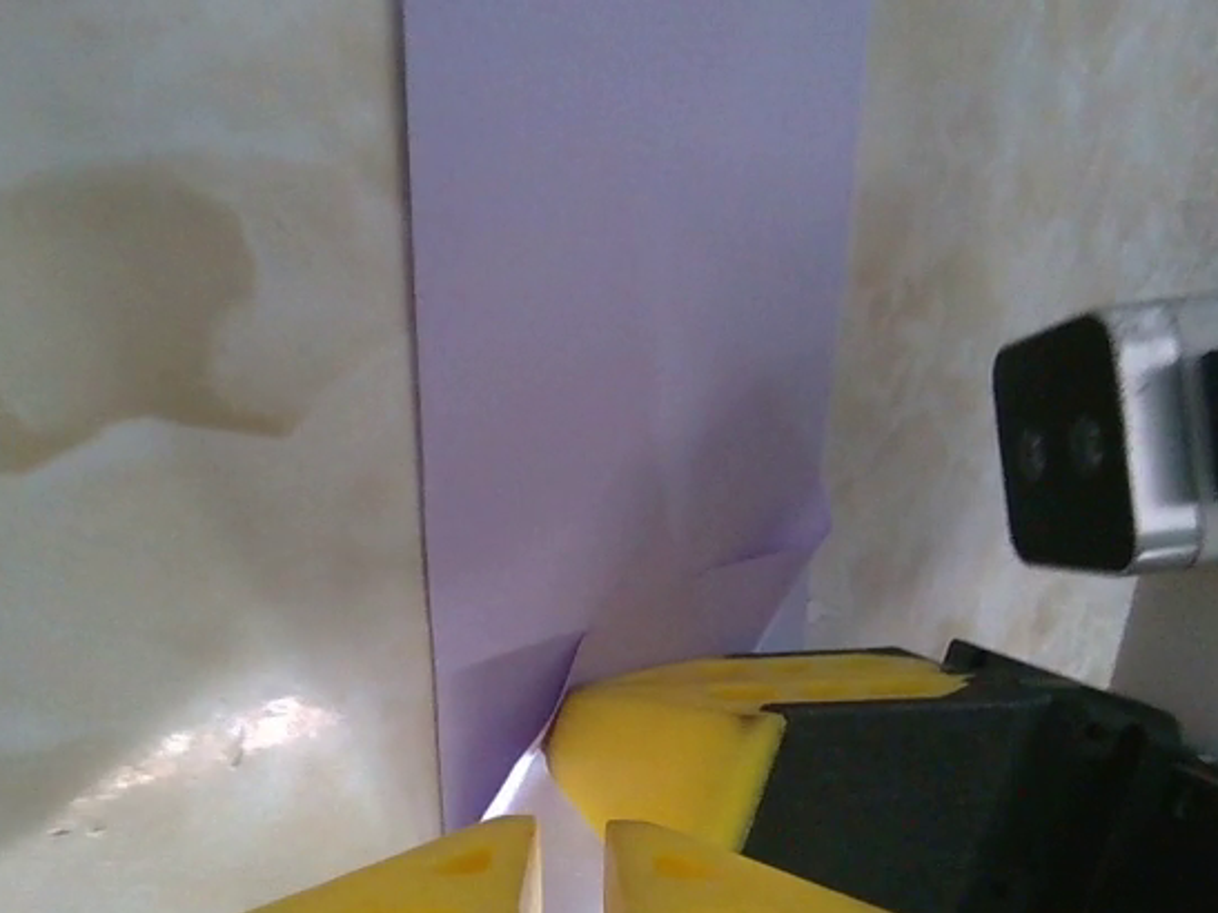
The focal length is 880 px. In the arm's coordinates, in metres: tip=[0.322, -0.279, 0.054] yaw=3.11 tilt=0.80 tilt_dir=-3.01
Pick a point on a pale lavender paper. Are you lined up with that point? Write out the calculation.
Pale lavender paper: pixel (633, 168)
Where the gripper would land if it went straight down: (370, 725)
Offset right in the picture ≈ 0.048 m
Offset up in the picture ≈ 0.073 m
Picture right, in the arm's axes = (cos(yaw), sin(yaw)) = (cos(3.11), sin(3.11)) = (-1.000, 0.032)
Picture up, in the arm's axes = (-sin(yaw), cos(yaw)) = (-0.032, -1.000)
Move = offset right × picture right + offset up × picture up = 0.048 × (-1.000, 0.032) + 0.073 × (-0.032, -1.000) = (-0.050, -0.071) m
Target = tip + move = (0.322, -0.279) + (-0.050, -0.071) = (0.272, -0.350) m
Length of the move = √((-0.050)² + (-0.071)²) = 0.087 m
Lined up (within 0.02 m)? 0.087 ≥ 0.02, so no
